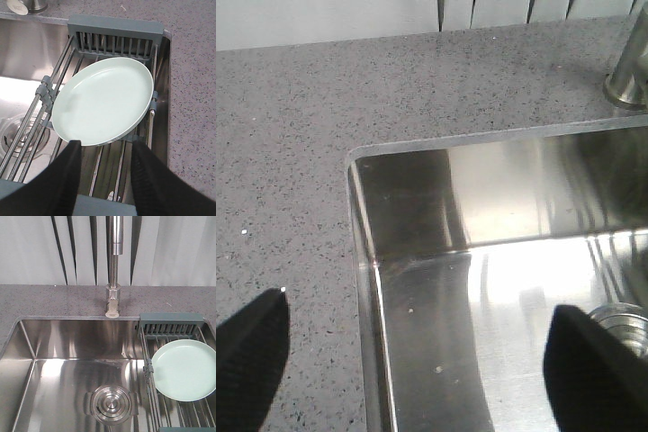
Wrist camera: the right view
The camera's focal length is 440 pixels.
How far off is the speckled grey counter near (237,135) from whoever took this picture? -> 39.5cm
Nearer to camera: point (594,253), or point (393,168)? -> point (393,168)
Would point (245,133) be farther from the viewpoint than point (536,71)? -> no
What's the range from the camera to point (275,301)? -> 10.1cm
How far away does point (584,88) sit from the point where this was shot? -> 45.9cm
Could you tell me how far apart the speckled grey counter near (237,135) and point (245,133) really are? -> 0.7cm
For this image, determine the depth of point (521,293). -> 54.2cm
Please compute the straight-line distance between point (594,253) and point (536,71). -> 24.3cm
